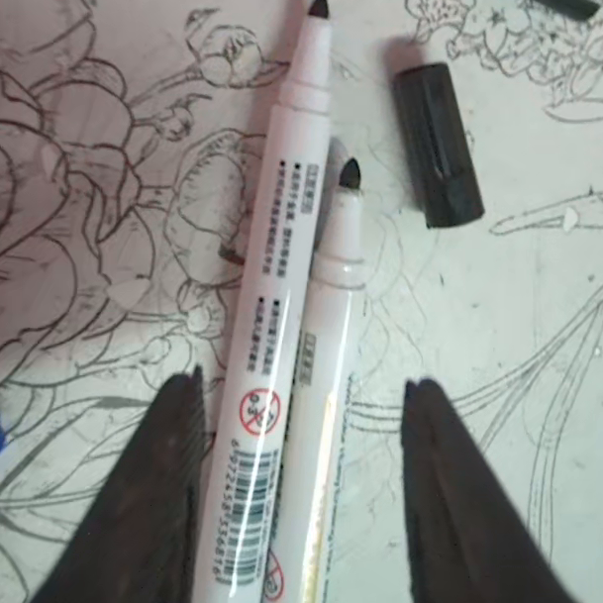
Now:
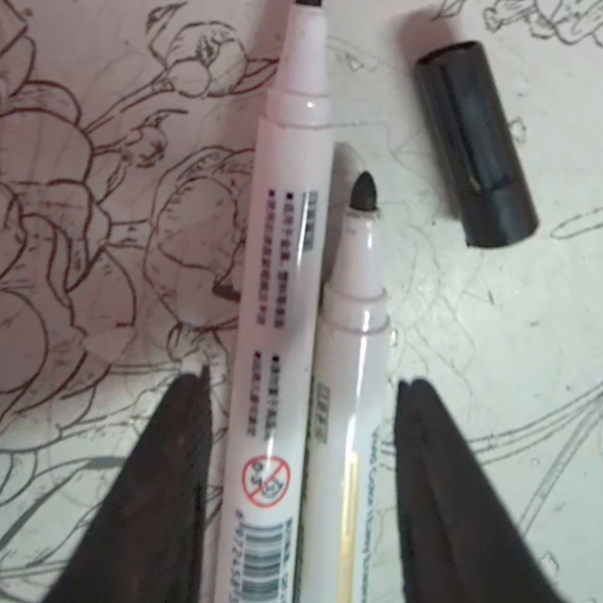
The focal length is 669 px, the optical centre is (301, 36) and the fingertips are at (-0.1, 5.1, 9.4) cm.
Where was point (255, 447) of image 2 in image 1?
[253, 381]
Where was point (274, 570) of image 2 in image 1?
[261, 495]
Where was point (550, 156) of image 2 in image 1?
[492, 165]
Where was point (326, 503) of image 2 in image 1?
[305, 439]
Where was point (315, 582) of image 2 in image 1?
[292, 512]
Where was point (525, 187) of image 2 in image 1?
[475, 182]
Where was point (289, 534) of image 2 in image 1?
[275, 464]
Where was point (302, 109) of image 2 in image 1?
[310, 97]
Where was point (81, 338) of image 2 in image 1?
[105, 285]
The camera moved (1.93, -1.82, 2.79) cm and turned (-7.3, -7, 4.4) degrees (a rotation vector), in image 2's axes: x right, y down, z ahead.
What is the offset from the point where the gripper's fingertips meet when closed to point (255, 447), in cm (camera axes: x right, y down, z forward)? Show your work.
In image 1: (253, 381)
Lens distortion: small
Corrected for the turn = (253, 381) rotated by (7.3, 7, -4.4) degrees = (357, 279)
Parallax in y = 279 − 447 = -168 px
Pixels from centre = 279 − 36 = 243 px
Depth = (focal length × move down − pixels from centre × move ahead) / parallax = (669 × (-1.82) − 243 × 2.79) / (-168) = (-1217.58 − 677.97) / (-168) = -1895.55 / (-168) = 11.3 cm
Right of the camera ≈ -0.8 cm
Down from the camera ≈ 6.5 cm
Offset = (right, down, depth) − fingertips = (-0.8, 6.5, 11.3) − (-0.1, 5.1, 9.4) = (-0.7, 1.4, 1.9) cm
Between the fingers? no
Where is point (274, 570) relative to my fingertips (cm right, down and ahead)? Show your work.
In image 1: (261, 495)
Lens distortion: small
Corrected for the turn = (261, 495) rotated by (7.3, 7, -4.4) degrees = (373, 379)
Parallax in y = 379 − 570 = -191 px
Pixels from centre = 379 − 36 = 343 px
Depth = (focal length × move down − pixels from centre × move ahead) / parallax = (669 × (-1.82) − 343 × 2.79) / (-191) = (-1217.58 − 956.97) / (-191) = -2174.55 / (-191) = 11.4 cm
Right of the camera ≈ -0.4 cm
Down from the camera ≈ 8.5 cm
Offset = (right, down, depth) − fingertips = (-0.4, 8.5, 11.4) − (-0.1, 5.1, 9.4) = (-0.3, 3.4, 2.0) cm
Between the fingers? no
